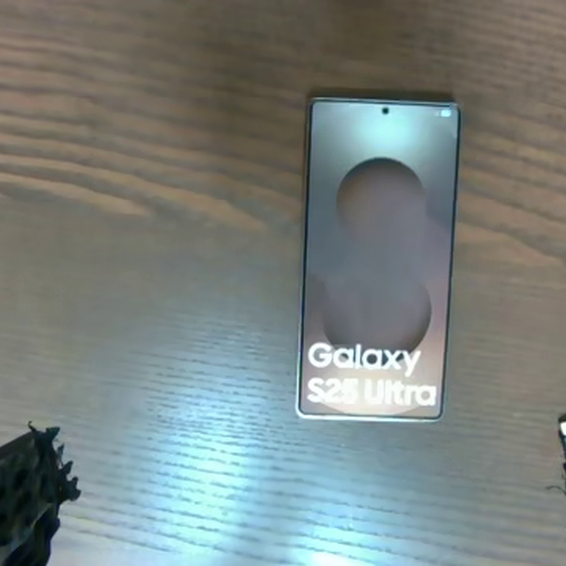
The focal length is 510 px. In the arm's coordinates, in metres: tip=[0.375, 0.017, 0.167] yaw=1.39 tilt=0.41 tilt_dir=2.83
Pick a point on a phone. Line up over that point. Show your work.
Phone: pixel (381, 139)
Going straight down, the gripper lands at: (280, 333)
Gap right in the image ≈ 0.048 m
Gap up in the image ≈ 0.099 m
Image right, in the arm's axes = (cos(yaw), sin(yaw)) = (cos(1.39), sin(1.39)) = (0.180, 0.984)
Image up, in the arm's axes = (-sin(yaw), cos(yaw)) = (-0.984, 0.180)
Move = gap right * image right + gap up * image up = 0.048 * (0.180, 0.984) + 0.099 * (-0.984, 0.180) = (-0.089, 0.065) m
Goal = tip + move = (0.375, 0.017) + (-0.089, 0.065) = (0.286, 0.082) m
Length of the move = sqrt((-0.089)^2 + 0.065^2) = 0.110 m
Lined up already (within 0.02 m)? 0.110 >= 0.02, so no
